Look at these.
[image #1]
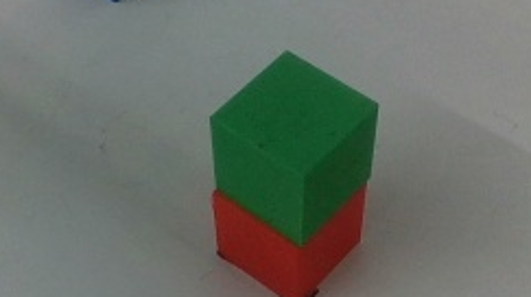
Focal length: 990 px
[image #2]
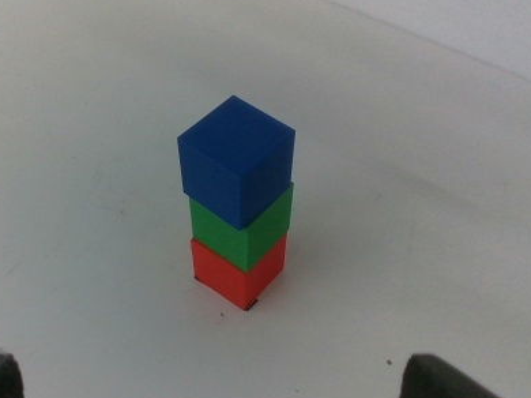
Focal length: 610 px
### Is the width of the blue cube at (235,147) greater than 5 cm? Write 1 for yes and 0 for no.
1

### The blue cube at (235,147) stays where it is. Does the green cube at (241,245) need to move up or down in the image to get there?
up

